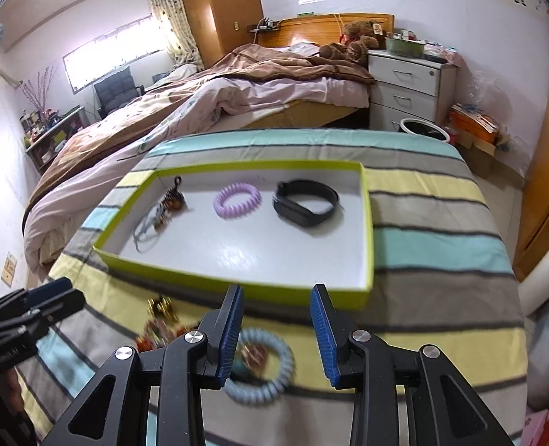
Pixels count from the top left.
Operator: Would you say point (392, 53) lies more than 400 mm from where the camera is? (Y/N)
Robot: Y.
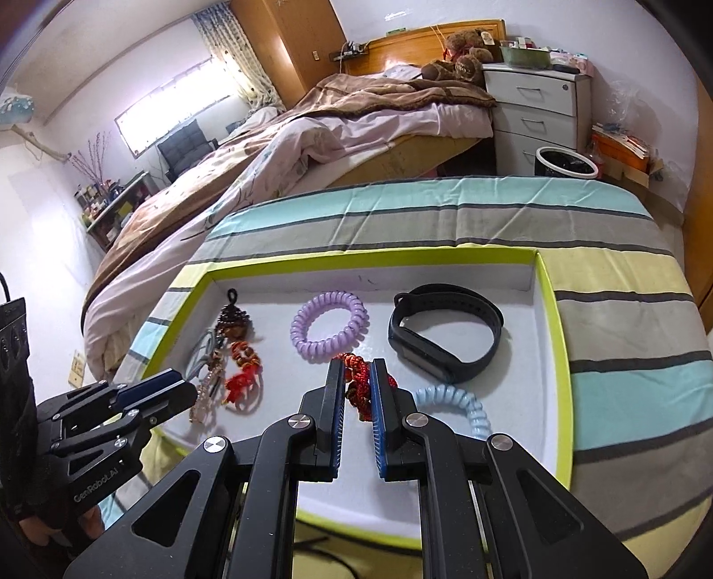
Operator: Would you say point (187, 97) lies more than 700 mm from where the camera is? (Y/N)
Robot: Y.
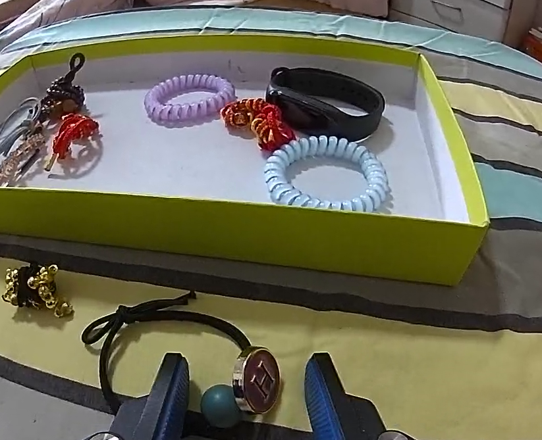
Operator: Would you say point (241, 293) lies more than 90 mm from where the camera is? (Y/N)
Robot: Y.
